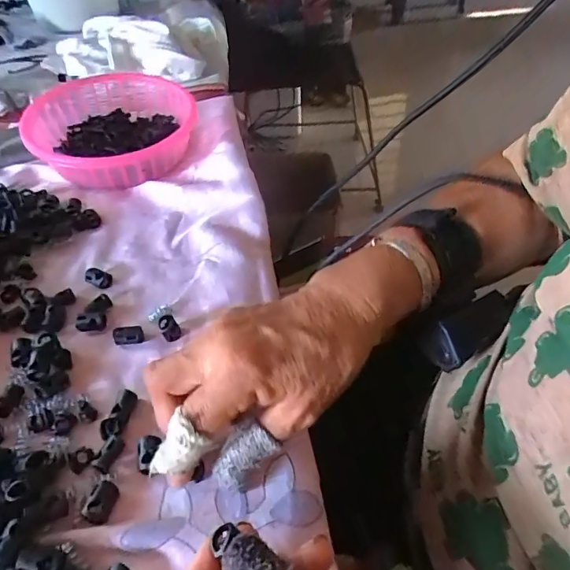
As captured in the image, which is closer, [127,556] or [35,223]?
[127,556]

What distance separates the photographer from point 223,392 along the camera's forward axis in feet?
0.742

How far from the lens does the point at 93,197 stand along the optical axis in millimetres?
463

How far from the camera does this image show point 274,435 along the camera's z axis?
0.809ft

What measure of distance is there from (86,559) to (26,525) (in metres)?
0.036

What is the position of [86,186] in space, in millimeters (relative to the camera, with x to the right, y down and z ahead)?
(-199, -98, 465)

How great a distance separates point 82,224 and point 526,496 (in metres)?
0.393

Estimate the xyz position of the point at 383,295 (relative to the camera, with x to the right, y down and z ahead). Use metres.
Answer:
(0.056, 0.006, 0.263)

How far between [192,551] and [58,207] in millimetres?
336

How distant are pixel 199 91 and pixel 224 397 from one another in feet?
1.913

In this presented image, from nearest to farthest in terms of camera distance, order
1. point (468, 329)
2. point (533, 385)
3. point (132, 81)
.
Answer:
point (533, 385) → point (468, 329) → point (132, 81)

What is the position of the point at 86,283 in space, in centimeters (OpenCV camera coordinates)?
(-15.8, -0.1, 37.1)

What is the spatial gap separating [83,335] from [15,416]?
0.225ft

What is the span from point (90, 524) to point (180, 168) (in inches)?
13.66

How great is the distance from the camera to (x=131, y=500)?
25.3 centimetres

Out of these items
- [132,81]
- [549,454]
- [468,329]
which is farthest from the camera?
[132,81]

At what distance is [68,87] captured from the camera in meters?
0.521

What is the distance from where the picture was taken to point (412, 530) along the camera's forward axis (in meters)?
0.296

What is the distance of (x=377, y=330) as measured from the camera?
0.258 meters

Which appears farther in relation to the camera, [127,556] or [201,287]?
[201,287]

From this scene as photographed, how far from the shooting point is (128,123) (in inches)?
21.62

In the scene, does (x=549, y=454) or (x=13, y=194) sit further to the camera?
(x=13, y=194)

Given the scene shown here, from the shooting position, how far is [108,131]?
52.9cm
